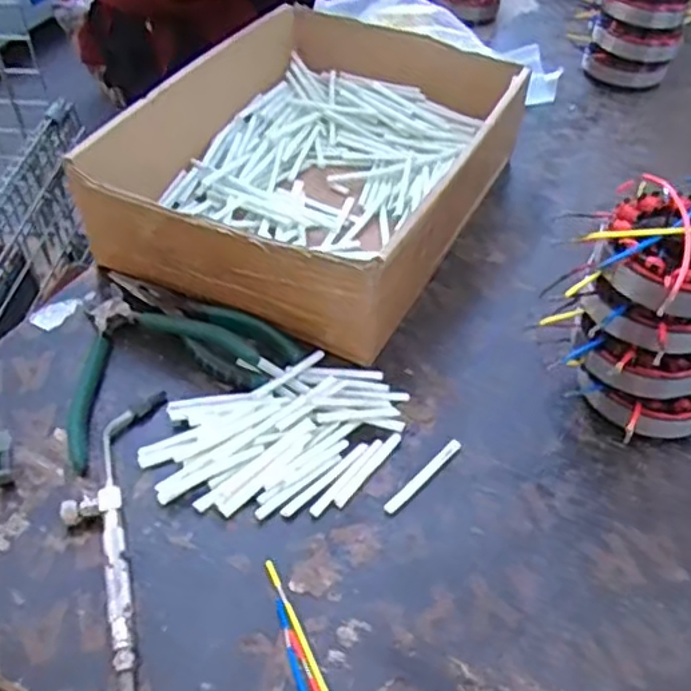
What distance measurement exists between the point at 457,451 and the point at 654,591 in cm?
13.2

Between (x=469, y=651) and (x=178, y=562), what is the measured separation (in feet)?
0.53

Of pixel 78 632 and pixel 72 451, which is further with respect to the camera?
pixel 72 451

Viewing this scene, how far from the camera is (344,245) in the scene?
586 mm

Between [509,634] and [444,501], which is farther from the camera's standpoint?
[444,501]

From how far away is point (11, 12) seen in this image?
3.526ft

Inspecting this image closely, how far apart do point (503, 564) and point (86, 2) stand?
100.6 centimetres

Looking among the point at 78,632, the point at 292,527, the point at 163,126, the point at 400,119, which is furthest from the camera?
the point at 400,119

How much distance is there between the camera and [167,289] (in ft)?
1.79

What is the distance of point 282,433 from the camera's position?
451 millimetres

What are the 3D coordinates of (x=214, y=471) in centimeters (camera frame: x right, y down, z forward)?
(-7.6, 7.3, 43.9)

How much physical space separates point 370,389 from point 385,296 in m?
0.06

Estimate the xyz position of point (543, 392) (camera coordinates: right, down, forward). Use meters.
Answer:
(0.131, 0.031, 0.498)

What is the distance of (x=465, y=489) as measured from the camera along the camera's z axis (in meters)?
0.44

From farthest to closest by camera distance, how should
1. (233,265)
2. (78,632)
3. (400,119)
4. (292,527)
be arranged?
(400,119)
(233,265)
(292,527)
(78,632)

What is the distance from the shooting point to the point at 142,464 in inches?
17.59

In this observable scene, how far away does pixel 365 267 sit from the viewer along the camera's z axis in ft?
1.46

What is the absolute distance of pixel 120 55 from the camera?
1.06 m

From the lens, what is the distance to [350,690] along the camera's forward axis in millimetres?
361

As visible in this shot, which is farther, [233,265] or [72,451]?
[233,265]

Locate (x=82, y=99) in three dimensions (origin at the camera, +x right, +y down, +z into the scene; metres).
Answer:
(-0.390, -0.365, 1.135)

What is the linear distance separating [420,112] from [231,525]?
1.371ft

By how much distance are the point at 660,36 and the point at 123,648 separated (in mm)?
725
